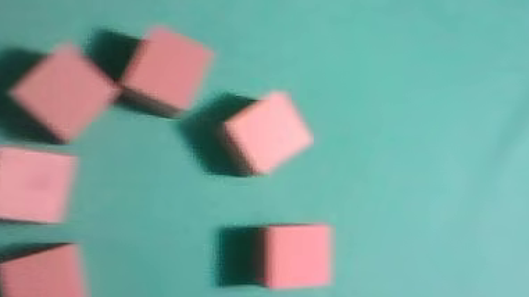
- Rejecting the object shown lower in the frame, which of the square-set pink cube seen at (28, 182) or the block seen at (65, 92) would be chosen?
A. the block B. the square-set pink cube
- A
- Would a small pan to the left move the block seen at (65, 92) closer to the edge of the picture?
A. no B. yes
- A
